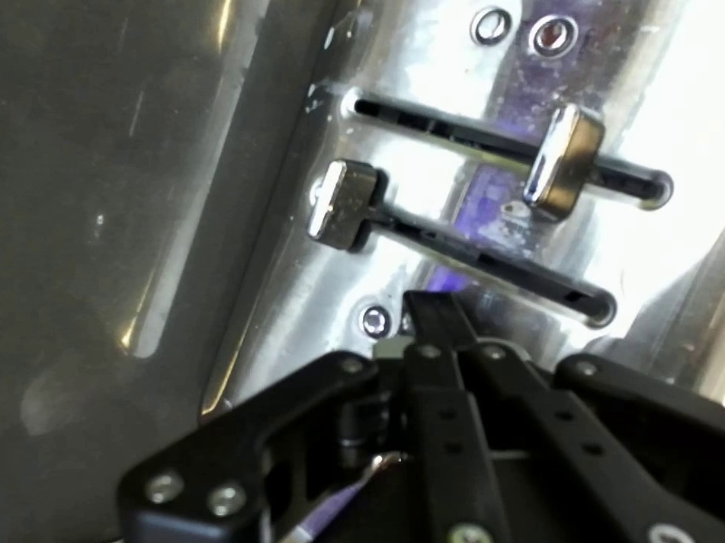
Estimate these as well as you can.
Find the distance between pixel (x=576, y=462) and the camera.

~3 in

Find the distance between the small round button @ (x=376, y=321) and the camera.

~7 in

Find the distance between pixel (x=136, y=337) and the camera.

~9 in

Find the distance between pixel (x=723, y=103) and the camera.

~6 in

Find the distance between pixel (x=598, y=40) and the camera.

~6 in

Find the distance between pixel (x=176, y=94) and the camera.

~8 in

